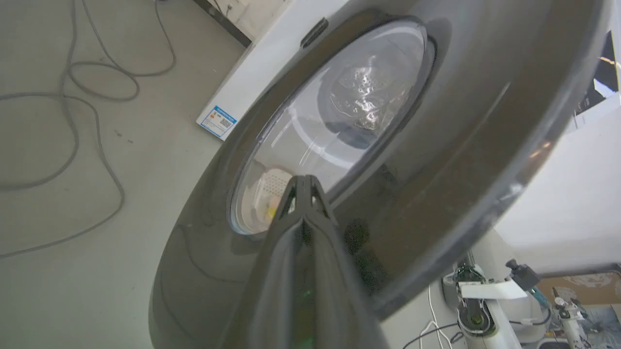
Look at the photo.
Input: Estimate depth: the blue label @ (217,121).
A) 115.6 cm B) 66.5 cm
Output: B
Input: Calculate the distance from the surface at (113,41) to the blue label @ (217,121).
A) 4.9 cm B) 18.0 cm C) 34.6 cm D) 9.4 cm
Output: C
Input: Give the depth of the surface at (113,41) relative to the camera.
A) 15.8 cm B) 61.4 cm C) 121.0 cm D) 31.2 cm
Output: B
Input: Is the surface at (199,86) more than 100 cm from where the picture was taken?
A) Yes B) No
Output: B
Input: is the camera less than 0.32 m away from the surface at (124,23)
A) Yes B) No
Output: B
